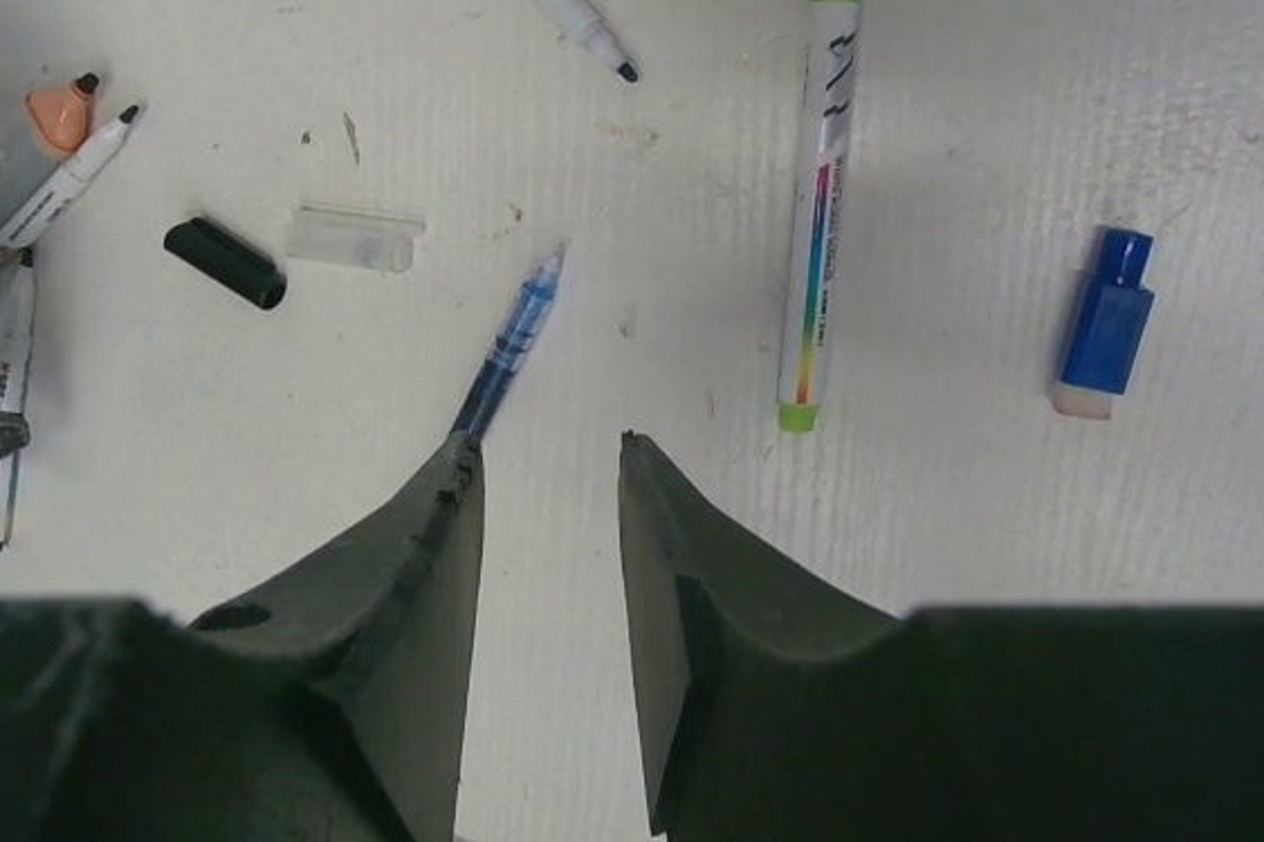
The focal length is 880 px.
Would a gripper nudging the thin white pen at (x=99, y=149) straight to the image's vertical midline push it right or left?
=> right
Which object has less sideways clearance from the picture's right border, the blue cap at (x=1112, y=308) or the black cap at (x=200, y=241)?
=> the blue cap
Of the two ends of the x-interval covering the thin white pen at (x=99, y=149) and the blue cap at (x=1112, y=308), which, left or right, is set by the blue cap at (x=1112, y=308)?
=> right
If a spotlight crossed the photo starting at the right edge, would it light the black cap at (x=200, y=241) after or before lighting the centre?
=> after
